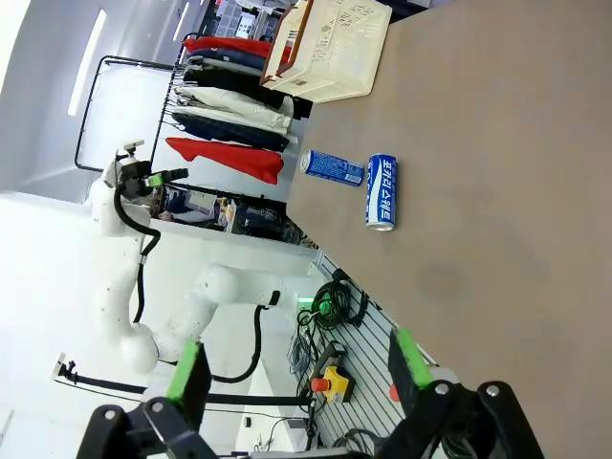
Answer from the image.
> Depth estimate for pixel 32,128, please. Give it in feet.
6.6 ft
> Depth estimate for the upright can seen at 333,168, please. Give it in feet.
2.3 ft
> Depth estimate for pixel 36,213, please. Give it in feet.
5.4 ft
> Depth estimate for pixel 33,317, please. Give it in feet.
5.7 ft
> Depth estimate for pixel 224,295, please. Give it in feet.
3.1 ft
